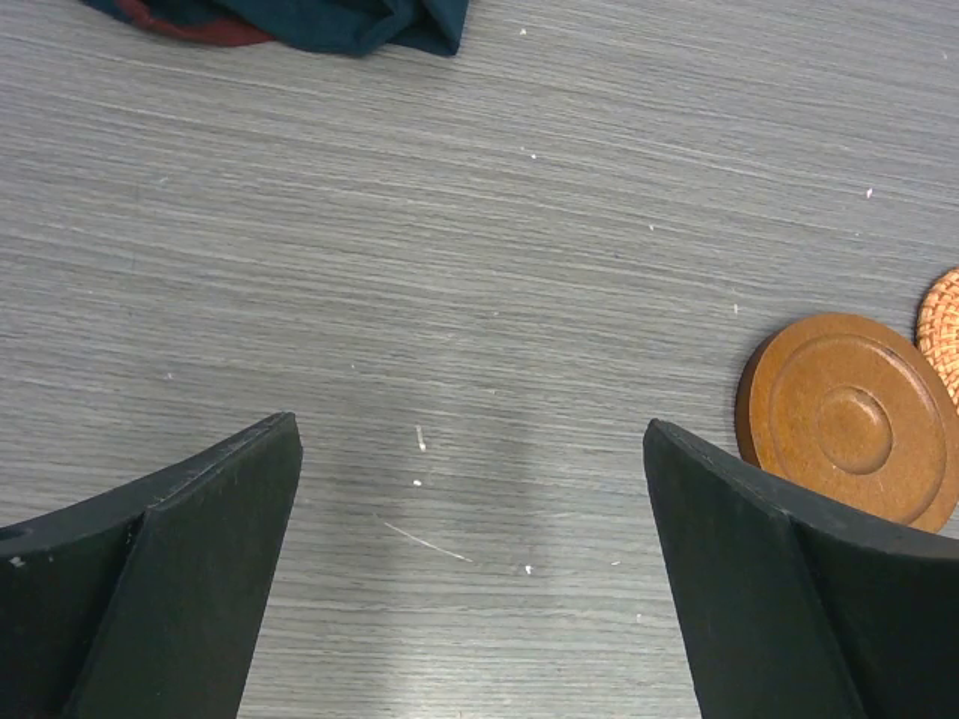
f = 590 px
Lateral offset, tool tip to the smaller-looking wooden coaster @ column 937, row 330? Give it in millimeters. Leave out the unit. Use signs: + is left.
-229
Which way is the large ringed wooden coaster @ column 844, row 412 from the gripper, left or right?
right
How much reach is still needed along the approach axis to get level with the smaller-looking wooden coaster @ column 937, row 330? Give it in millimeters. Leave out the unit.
114
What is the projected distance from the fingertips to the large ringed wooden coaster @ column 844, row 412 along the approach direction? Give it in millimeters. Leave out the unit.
71
